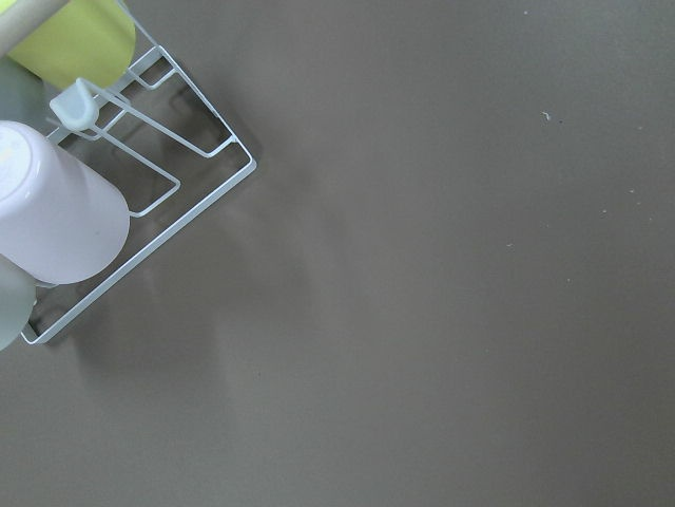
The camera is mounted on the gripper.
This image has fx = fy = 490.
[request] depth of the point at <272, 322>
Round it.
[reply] 38 centimetres
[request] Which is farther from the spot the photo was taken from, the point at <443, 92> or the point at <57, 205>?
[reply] The point at <443, 92>
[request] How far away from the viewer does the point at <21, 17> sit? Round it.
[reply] 23 centimetres
